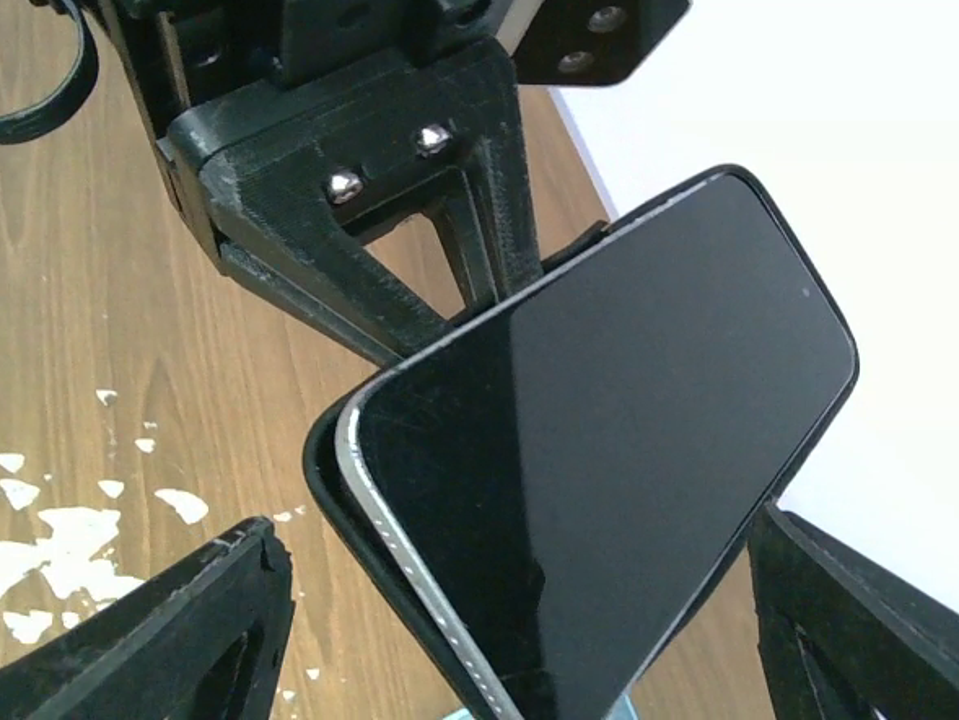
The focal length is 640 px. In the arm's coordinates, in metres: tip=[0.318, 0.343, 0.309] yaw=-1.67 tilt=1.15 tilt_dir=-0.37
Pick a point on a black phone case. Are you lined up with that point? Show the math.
Black phone case: pixel (331, 492)
Going straight down, the gripper lands at: (485, 568)
Gap right in the picture ≈ -0.023 m
Gap up in the picture ≈ 0.015 m
Picture right, in the arm's axes = (cos(yaw), sin(yaw)) = (cos(-1.67), sin(-1.67)) = (-0.099, -0.995)
Picture up, in the arm's axes = (-sin(yaw), cos(yaw)) = (0.995, -0.099)
Move = gap right * picture right + gap up * picture up = -0.023 * (-0.099, -0.995) + 0.015 * (0.995, -0.099) = (0.017, 0.021) m
New position = tip + move = (0.318, 0.343) + (0.017, 0.021) = (0.335, 0.364) m
Length of the move = sqrt(0.017^2 + 0.021^2) = 0.027 m
Lined up (within 0.02 m)? 0.027 >= 0.02, so no
